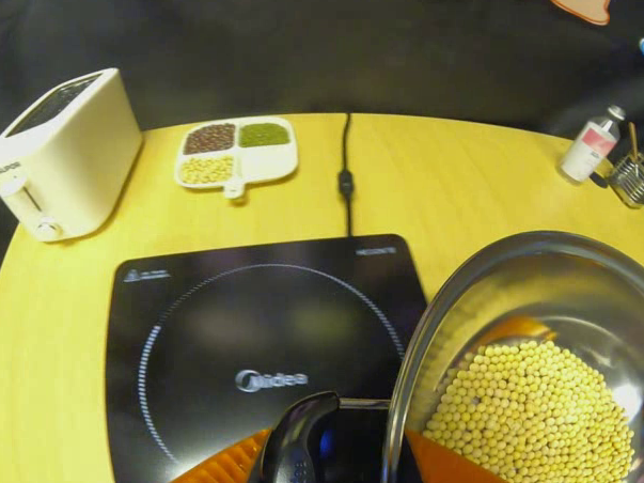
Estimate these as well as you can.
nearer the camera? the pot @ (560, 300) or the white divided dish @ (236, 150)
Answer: pot
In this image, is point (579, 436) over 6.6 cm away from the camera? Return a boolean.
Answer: True
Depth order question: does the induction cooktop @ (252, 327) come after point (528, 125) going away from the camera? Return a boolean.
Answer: False
